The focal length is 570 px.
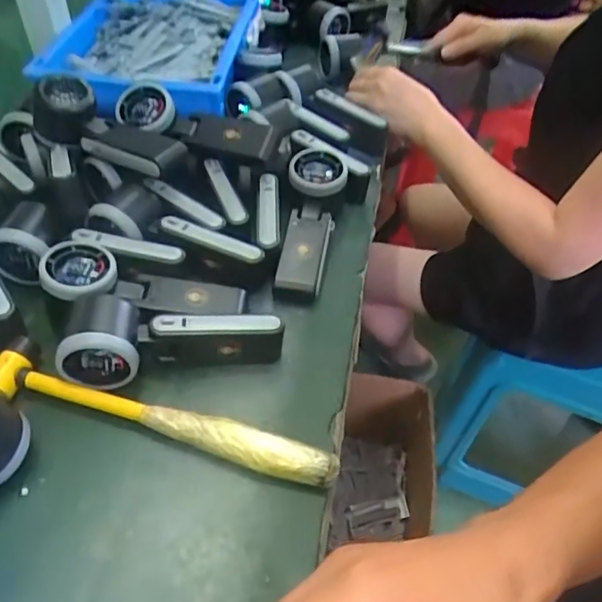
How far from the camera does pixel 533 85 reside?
4.486 ft

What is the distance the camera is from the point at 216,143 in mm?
562

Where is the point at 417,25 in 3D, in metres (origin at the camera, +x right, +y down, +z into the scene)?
(0.281, -0.664, 1.373)

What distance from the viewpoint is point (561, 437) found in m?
1.217

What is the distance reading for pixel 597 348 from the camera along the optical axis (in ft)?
2.536

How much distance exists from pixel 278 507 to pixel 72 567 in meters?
0.135

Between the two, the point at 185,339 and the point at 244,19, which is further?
the point at 244,19

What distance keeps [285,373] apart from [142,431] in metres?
0.120

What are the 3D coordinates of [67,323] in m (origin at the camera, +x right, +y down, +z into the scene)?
(-0.188, 0.018, 0.458)

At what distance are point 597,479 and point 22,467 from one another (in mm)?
370

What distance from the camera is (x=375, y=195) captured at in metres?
0.623

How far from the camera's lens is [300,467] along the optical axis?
38.6cm

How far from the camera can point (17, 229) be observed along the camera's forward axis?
1.557 ft

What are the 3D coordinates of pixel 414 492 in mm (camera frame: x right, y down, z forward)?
(217, 365, 1090)

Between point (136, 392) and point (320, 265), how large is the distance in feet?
0.645

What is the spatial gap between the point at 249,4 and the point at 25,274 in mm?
532

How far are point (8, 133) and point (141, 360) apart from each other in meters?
0.355

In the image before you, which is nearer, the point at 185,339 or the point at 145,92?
the point at 185,339

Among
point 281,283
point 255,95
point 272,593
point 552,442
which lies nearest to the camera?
point 272,593

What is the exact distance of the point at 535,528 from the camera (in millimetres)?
289

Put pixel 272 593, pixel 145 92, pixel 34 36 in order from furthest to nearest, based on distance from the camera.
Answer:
pixel 34 36
pixel 145 92
pixel 272 593

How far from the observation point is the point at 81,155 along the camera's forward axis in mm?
546

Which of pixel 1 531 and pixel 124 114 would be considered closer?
pixel 1 531
